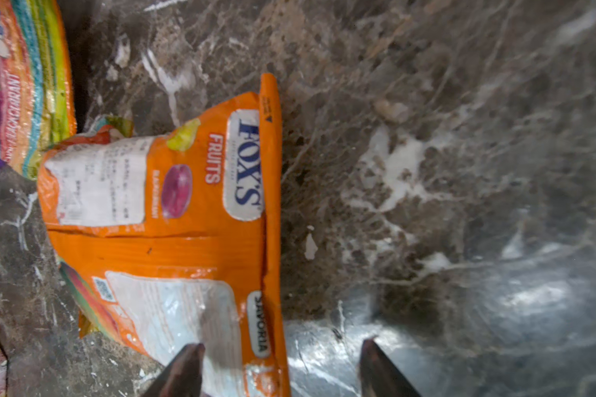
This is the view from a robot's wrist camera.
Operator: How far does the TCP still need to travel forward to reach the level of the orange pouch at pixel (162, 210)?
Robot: The orange pouch at pixel (162, 210) is 1.9 cm ahead.
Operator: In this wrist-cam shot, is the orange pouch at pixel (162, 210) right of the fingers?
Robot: No
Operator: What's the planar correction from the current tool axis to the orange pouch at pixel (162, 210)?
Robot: The in-plane displacement from the gripper axis to the orange pouch at pixel (162, 210) amounts to 4.2 cm left and 4.6 cm up.
